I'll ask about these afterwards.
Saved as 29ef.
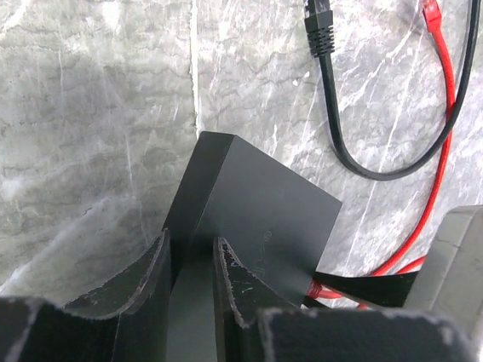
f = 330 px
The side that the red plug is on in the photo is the right.
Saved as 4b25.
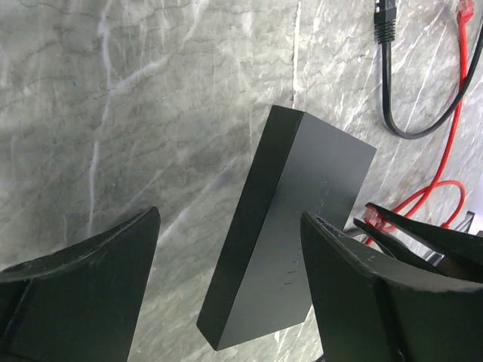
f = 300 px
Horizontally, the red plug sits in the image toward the right.
